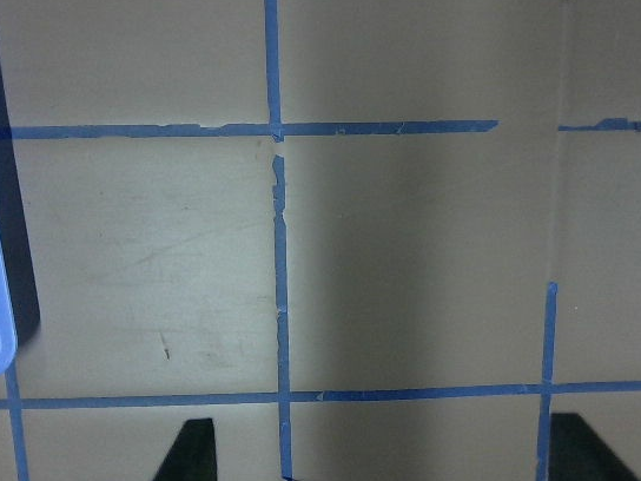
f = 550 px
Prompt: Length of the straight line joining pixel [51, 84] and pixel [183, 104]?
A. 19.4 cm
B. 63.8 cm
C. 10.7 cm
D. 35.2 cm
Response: C

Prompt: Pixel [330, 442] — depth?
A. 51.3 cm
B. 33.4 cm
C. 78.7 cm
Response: A

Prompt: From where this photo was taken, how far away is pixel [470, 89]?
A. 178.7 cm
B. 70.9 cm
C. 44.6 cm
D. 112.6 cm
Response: C

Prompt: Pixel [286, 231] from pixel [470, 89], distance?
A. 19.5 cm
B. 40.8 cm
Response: A

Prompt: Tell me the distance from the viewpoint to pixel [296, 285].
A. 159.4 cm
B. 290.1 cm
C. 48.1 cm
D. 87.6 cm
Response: C

